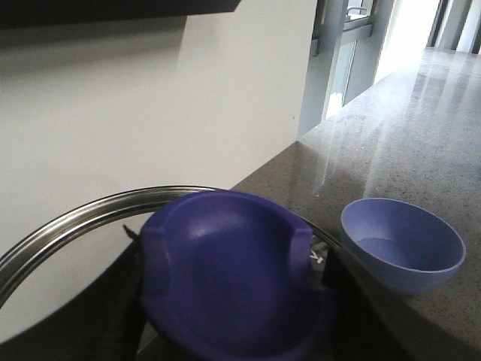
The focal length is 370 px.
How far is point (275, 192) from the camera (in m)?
0.64
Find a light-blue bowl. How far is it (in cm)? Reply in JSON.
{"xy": [404, 244], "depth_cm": 52.9}
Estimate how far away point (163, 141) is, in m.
0.45
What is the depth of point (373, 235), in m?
0.55
